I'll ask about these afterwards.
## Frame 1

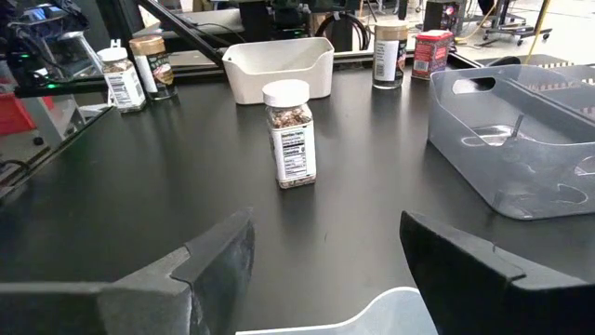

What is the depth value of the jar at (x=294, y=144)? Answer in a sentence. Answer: The depth of the jar at (x=294, y=144) is 31 cm.
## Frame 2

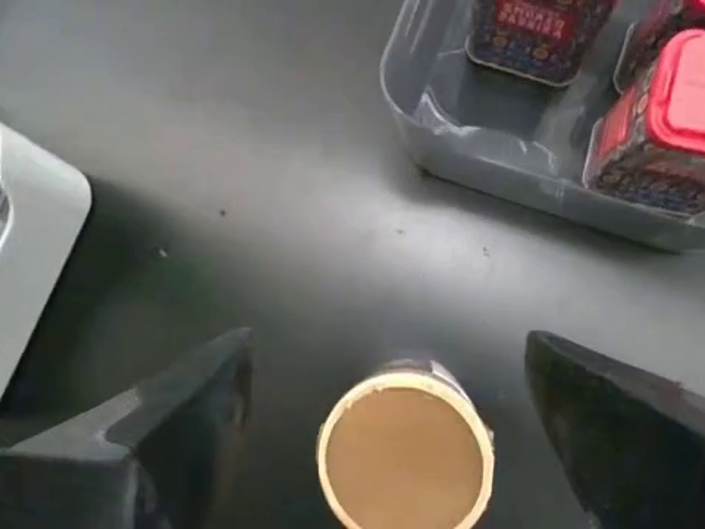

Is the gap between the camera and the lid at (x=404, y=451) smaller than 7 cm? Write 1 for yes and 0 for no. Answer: 0
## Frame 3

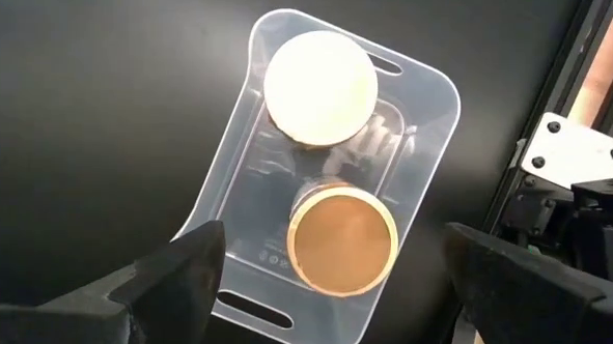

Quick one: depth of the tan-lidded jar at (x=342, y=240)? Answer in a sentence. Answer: The tan-lidded jar at (x=342, y=240) has a depth from the camera of 17 cm.
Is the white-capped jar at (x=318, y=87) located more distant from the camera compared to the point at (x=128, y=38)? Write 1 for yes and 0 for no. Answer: 0
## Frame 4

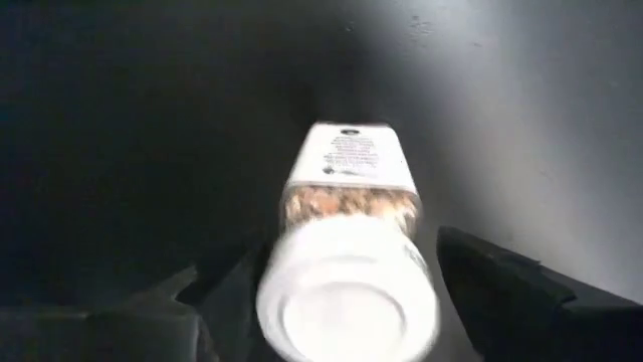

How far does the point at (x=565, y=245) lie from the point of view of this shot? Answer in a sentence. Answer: In camera coordinates, the point at (x=565, y=245) has a depth of 18 cm.
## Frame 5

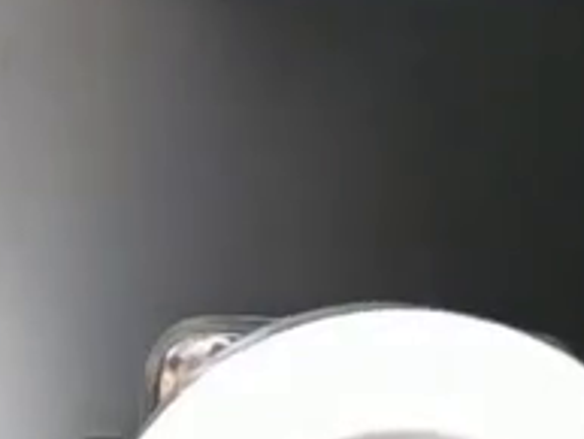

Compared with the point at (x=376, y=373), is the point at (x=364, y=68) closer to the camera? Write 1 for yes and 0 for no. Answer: 0
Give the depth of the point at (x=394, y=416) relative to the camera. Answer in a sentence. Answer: The depth of the point at (x=394, y=416) is 7 cm.
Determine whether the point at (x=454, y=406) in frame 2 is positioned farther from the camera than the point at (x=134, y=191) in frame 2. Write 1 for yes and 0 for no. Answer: 0
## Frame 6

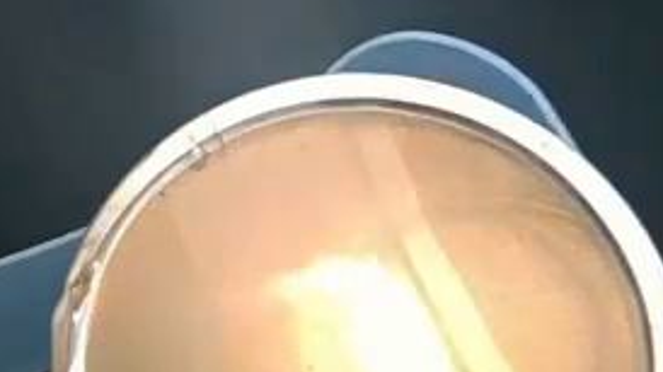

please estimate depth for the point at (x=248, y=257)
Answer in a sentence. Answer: Measured from the camera, the point at (x=248, y=257) is 8 cm away.
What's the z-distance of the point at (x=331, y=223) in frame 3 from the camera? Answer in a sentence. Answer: By my estimate, the point at (x=331, y=223) in frame 3 is 17 cm from the camera.
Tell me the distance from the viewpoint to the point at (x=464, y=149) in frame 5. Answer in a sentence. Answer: The camera sees the point at (x=464, y=149) in frame 5 at a depth of 31 cm.
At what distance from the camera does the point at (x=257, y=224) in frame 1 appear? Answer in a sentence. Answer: The point at (x=257, y=224) in frame 1 lies at roughly 29 cm from the camera.
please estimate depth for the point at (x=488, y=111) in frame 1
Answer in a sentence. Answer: Looking through the camera, the point at (x=488, y=111) in frame 1 is about 39 cm away.
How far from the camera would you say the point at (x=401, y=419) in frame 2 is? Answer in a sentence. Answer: The point at (x=401, y=419) in frame 2 has a depth from the camera of 15 cm.
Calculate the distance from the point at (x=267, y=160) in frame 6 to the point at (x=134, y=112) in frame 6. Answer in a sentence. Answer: The distance of the point at (x=267, y=160) in frame 6 from the point at (x=134, y=112) in frame 6 is about 14 cm.
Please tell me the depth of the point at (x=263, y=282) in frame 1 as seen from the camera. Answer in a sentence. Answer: The point at (x=263, y=282) in frame 1 has a depth from the camera of 23 cm.
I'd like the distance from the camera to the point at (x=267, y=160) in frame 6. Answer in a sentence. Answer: The camera is separated from the point at (x=267, y=160) in frame 6 by 8 cm.
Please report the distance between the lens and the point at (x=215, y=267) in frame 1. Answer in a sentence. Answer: The camera is separated from the point at (x=215, y=267) in frame 1 by 7 cm.
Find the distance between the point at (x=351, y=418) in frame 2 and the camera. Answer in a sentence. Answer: The camera sees the point at (x=351, y=418) in frame 2 at a depth of 15 cm.
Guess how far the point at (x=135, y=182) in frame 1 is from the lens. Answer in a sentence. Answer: The point at (x=135, y=182) in frame 1 has a depth from the camera of 37 cm.
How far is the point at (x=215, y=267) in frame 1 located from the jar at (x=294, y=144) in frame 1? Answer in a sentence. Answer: distance from the point at (x=215, y=267) in frame 1 to the jar at (x=294, y=144) in frame 1 is roughly 24 cm
